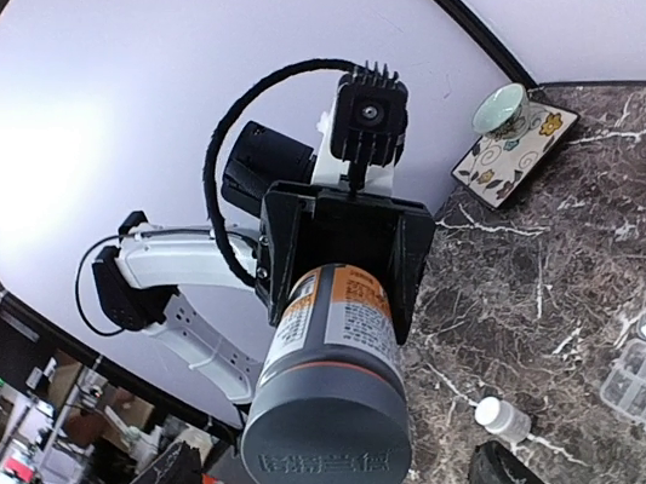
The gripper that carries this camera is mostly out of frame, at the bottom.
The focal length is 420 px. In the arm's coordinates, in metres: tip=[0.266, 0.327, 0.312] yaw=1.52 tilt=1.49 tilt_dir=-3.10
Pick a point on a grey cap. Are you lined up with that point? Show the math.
Grey cap: pixel (325, 445)
Where the gripper would land if lowered vertically: below the picture
Offset right in the picture ≈ -0.009 m
Offset up in the picture ≈ 0.013 m
Picture right, in the arm's axes = (cos(yaw), sin(yaw)) = (cos(1.52), sin(1.52)) = (0.051, 0.999)
Picture up, in the arm's axes = (-sin(yaw), cos(yaw)) = (-0.999, 0.051)
Move = offset right * picture right + offset up * picture up = -0.009 * (0.051, 0.999) + 0.013 * (-0.999, 0.051) = (-0.013, -0.008) m
Target = tip + move = (0.266, 0.327) + (-0.013, -0.008) = (0.253, 0.319) m
Length of the move = sqrt((-0.013)^2 + (-0.008)^2) = 0.015 m
Lined up (within 0.02 m)? 0.015 < 0.02, so yes
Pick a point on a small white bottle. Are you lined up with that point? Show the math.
Small white bottle: pixel (497, 415)
Where the gripper would land if lowered vertically: below the picture
Offset right in the picture ≈ -0.061 m
Offset up in the picture ≈ 0.160 m
Picture right, in the arm's axes = (cos(yaw), sin(yaw)) = (cos(1.52), sin(1.52)) = (0.051, 0.999)
Picture up, in the arm's axes = (-sin(yaw), cos(yaw)) = (-0.999, 0.051)
Move = offset right * picture right + offset up * picture up = -0.061 * (0.051, 0.999) + 0.160 * (-0.999, 0.051) = (-0.163, -0.053) m
Target = tip + move = (0.266, 0.327) + (-0.163, -0.053) = (0.103, 0.274) m
Length of the move = sqrt((-0.163)^2 + (-0.053)^2) = 0.171 m
Lined up (within 0.02 m)? 0.171 >= 0.02, so no
